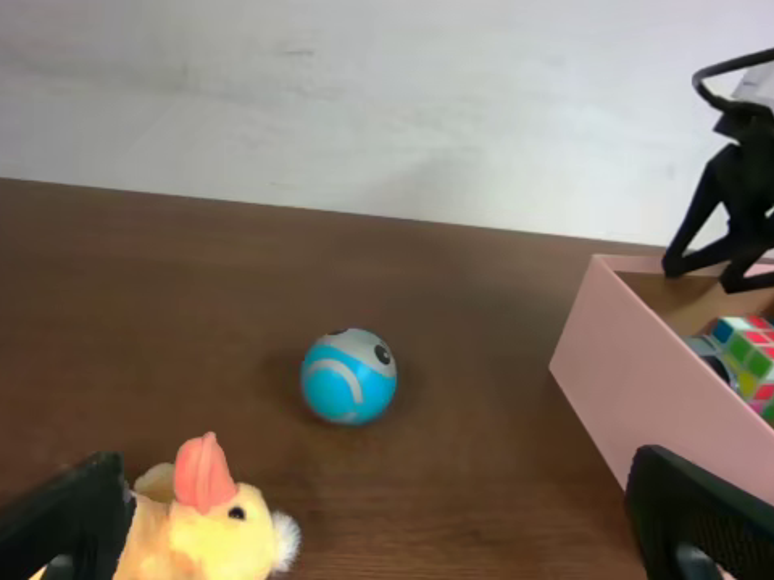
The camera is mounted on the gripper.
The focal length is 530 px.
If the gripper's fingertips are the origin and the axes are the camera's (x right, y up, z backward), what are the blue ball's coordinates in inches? -0.8, -0.6, -7.9
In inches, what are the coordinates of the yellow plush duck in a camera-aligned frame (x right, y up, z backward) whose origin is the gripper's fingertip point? -2.7, -2.5, -4.4
